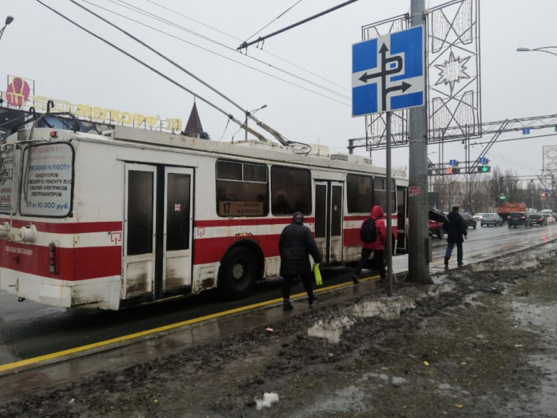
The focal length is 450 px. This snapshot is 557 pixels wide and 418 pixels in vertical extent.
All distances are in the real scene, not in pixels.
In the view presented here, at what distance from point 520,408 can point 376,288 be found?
5.74 meters

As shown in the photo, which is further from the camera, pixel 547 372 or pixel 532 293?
pixel 532 293

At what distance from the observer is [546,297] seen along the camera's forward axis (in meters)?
8.45

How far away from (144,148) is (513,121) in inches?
1234

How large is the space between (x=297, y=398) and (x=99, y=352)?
2697 millimetres

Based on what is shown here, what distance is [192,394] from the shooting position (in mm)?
4023

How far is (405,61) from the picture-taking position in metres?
7.50

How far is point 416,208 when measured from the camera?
9.31 meters

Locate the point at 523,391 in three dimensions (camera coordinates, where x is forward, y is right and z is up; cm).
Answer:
(418, 227, -170)

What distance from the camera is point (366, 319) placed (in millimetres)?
6369

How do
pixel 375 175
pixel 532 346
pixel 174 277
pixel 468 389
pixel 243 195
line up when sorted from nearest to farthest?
pixel 468 389 → pixel 532 346 → pixel 174 277 → pixel 243 195 → pixel 375 175

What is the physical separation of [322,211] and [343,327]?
15.6 feet

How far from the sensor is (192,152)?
7446mm

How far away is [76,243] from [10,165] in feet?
6.78

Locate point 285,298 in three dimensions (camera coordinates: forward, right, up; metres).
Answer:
(7.67, 0.11, -1.54)

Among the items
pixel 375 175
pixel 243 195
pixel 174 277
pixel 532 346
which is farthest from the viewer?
pixel 375 175

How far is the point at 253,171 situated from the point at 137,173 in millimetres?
2556

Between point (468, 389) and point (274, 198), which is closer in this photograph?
point (468, 389)

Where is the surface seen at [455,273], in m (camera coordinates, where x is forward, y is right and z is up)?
(11.42, 4.50, -1.64)

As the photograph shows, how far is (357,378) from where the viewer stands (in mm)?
4390

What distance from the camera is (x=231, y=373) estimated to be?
4523 millimetres

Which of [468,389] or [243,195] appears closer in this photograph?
[468,389]

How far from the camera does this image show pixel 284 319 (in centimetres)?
689
